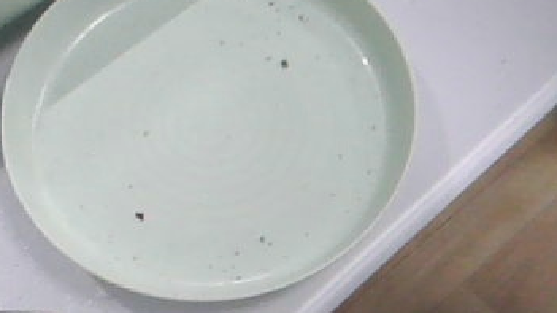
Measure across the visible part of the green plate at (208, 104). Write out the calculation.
Actual size ~ 18.2 cm
Edge pixels: (2, 121), (413, 121)
Apparent size = 413 - 2 = 411 px
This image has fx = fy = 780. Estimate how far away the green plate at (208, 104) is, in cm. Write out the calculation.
Depth = focal length * actual size / apparent size = 780 * 18.2 / 411 = 34.5 cm
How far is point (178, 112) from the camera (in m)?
0.364
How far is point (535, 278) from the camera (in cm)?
111.3
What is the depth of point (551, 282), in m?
1.111
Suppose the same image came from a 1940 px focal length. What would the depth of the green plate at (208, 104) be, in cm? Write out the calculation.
Depth = focal length * actual size / apparent size = 1940 * 18.2 / 411 = 85.9 cm
